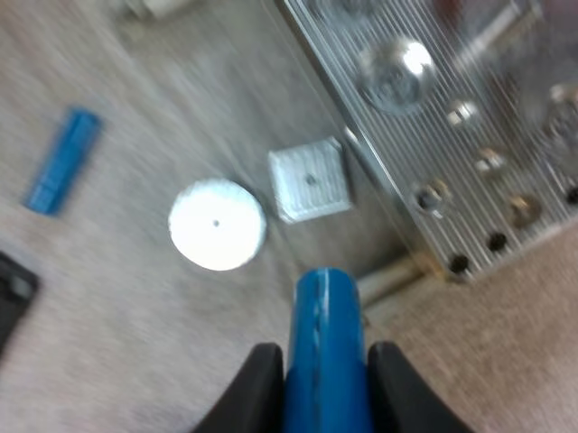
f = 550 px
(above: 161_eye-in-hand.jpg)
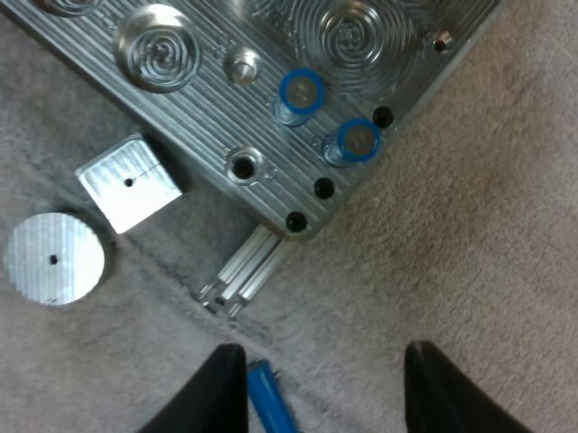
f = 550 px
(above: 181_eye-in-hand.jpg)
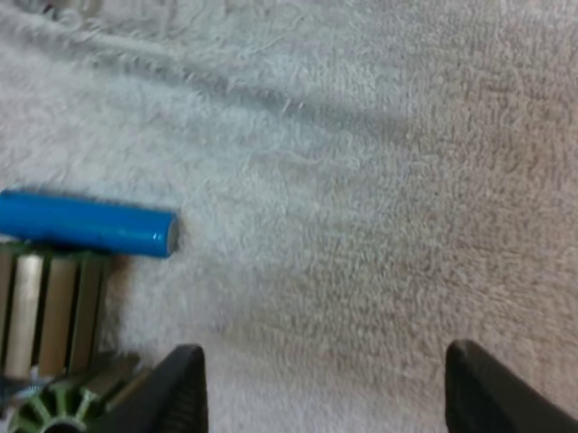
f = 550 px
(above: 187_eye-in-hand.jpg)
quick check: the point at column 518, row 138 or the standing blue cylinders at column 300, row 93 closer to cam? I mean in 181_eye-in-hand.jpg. The standing blue cylinders at column 300, row 93.
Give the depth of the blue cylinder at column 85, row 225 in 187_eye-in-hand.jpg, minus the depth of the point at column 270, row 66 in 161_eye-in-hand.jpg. -0.138 m.
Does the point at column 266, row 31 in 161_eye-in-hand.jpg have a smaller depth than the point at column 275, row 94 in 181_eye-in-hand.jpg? No.
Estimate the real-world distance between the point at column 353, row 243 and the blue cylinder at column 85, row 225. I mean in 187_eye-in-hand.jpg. 0.100 m.
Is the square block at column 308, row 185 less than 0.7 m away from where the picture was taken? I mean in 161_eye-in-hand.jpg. Yes.
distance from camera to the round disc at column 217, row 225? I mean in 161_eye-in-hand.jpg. 0.304 m.
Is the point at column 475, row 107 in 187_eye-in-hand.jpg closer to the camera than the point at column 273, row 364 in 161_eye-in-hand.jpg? No.
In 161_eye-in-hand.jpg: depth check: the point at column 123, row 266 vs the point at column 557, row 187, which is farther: The point at column 123, row 266.
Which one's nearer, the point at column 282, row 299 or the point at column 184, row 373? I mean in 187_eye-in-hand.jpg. The point at column 184, row 373.
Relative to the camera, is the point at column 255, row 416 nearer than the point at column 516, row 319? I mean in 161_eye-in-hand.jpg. Yes.
